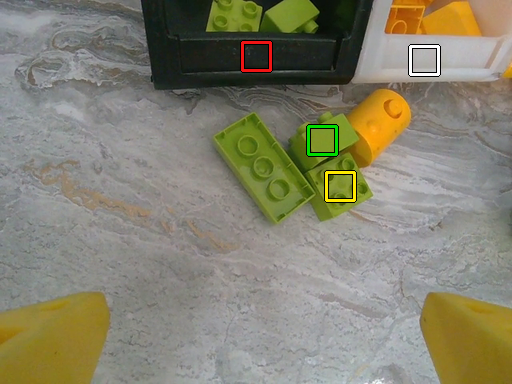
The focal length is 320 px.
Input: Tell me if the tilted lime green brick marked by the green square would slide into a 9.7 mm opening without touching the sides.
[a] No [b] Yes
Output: [a]
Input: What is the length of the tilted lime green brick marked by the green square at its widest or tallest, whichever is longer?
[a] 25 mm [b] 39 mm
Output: [b]
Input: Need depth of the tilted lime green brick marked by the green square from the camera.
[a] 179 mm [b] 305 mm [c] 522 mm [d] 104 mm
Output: [a]
